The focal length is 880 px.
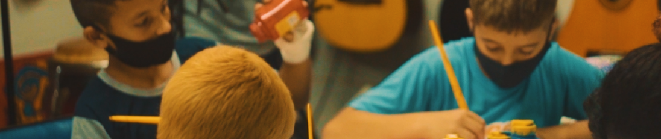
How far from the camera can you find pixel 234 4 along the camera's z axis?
284 cm

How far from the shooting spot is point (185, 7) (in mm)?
2678

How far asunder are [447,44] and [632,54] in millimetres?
949

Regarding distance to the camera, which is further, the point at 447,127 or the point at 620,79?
the point at 447,127

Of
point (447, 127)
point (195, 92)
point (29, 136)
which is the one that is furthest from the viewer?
point (447, 127)

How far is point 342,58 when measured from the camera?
2972 mm

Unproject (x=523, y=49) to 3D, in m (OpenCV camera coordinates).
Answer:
(0.60, -0.06, 2.71)

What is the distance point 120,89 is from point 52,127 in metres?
0.21

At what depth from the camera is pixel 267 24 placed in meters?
2.71

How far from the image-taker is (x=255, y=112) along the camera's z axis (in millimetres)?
1696

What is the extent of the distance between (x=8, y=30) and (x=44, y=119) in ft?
0.87

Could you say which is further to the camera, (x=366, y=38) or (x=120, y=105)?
(x=366, y=38)

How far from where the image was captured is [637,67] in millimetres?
1827

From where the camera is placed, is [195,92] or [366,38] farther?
[366,38]

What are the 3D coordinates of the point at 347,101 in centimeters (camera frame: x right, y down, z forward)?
(6, 11, 294)

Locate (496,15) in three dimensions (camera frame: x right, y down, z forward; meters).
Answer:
(0.52, -0.17, 2.72)

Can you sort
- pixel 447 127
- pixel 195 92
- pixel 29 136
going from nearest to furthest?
1. pixel 195 92
2. pixel 29 136
3. pixel 447 127

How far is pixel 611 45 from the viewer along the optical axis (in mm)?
2531

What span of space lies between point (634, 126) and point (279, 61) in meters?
1.22

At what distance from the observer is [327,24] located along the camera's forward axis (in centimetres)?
294

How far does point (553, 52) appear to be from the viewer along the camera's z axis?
271 centimetres

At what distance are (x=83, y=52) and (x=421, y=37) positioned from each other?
106 centimetres

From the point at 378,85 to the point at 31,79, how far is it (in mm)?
1077
